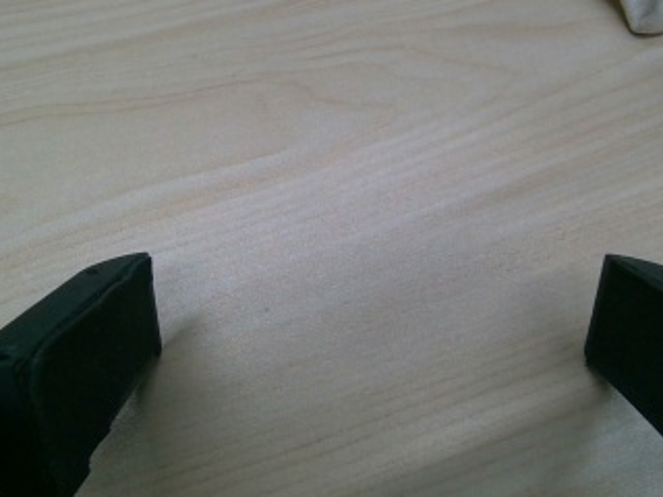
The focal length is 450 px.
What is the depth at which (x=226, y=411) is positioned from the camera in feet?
0.31

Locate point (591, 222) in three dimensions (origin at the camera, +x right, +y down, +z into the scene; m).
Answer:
(0.066, -0.007, 0.113)

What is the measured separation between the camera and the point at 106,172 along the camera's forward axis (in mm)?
122

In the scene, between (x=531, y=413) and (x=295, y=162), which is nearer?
(x=531, y=413)

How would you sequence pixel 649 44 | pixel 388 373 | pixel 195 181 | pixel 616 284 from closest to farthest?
pixel 616 284 < pixel 388 373 < pixel 195 181 < pixel 649 44

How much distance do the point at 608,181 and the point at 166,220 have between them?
0.12m

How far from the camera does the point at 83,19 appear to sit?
0.487 feet

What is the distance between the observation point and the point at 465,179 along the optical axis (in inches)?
4.69

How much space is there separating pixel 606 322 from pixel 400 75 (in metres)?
0.09

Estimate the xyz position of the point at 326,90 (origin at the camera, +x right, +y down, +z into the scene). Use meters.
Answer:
(-0.002, -0.047, 0.133)

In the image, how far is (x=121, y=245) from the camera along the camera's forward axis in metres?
0.11

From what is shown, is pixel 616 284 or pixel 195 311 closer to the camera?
pixel 616 284

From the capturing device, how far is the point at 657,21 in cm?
13.9

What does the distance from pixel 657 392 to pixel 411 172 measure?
0.07m

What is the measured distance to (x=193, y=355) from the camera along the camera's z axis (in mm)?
100

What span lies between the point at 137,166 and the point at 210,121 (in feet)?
0.08

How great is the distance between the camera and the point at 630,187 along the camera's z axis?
11.8cm
